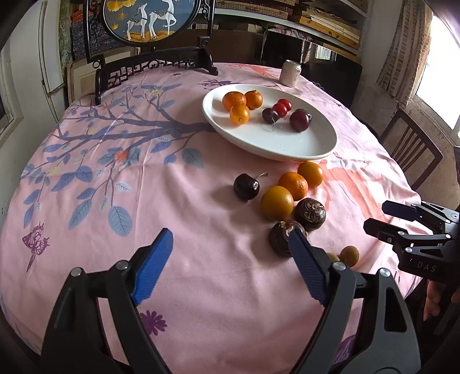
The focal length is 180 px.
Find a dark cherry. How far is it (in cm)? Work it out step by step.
Pixel: (246, 187)
Opposite edges: (236, 178), (259, 188)
Size in the image = √((259 - 236)² + (188 - 178)²) = 25 px
Real size ≈ 2.8 cm
Depth = focal length · real size / size in the image = 180 · 2.8 / 25 = 20.2 cm
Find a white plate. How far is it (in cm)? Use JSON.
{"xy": [280, 144], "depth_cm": 27.6}
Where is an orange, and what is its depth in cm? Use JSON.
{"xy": [291, 181], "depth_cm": 19.8}
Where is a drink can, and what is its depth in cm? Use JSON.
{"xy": [291, 69], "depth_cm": 47.2}
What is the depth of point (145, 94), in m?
0.36
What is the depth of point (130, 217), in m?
0.17
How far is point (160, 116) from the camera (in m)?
0.30
